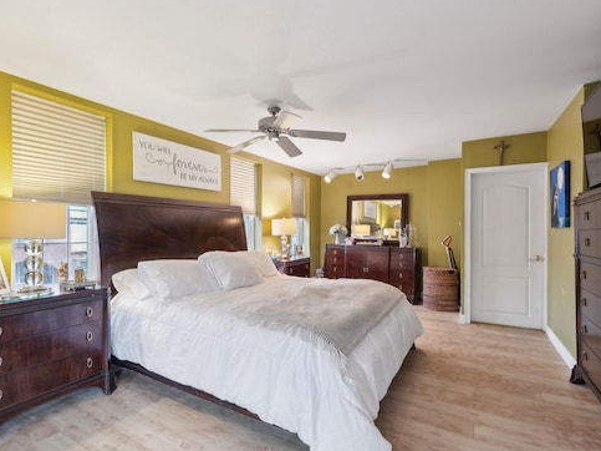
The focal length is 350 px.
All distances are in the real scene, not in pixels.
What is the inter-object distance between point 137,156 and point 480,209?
4.43m

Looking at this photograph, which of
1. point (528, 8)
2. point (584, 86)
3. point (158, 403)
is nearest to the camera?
point (528, 8)

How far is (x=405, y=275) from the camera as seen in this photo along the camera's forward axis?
6205mm

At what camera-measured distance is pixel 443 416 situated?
2463 millimetres

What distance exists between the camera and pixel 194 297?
9.47 feet

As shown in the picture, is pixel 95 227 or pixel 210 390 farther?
pixel 95 227

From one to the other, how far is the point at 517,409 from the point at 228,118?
360cm

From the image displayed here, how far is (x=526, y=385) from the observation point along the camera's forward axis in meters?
3.00

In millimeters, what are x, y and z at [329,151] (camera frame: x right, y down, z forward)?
(403, -1103, 5268)

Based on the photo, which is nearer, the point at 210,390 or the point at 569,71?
the point at 210,390

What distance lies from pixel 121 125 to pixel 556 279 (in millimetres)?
4984

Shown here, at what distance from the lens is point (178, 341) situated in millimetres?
2488

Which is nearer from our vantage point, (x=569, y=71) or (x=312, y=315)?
(x=312, y=315)

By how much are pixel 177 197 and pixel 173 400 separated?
2293 millimetres

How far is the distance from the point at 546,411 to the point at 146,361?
9.76 feet

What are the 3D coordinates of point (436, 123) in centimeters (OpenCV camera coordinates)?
(154, -116, 415)

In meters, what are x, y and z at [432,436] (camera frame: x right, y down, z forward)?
(0.82, 1.33, 2.22)

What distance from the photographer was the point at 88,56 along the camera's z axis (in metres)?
2.41

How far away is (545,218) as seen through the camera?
4.58 m

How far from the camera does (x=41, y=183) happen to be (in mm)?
2847

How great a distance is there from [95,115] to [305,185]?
4211 millimetres

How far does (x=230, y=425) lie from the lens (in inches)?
89.9

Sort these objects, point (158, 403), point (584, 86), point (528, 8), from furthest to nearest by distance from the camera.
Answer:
point (584, 86) > point (158, 403) > point (528, 8)
